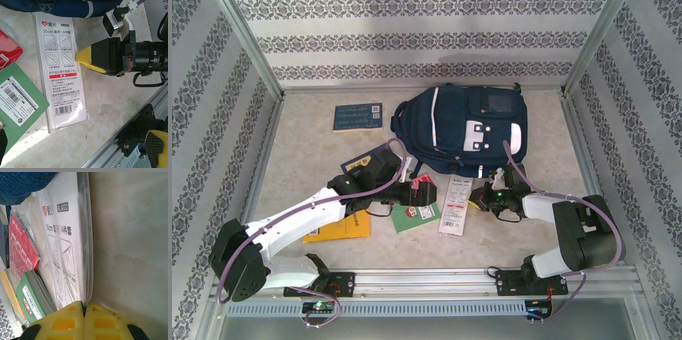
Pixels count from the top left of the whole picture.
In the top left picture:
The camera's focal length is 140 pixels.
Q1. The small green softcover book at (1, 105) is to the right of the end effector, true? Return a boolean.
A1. false

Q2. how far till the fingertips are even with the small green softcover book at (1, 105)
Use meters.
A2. 0.089 meters

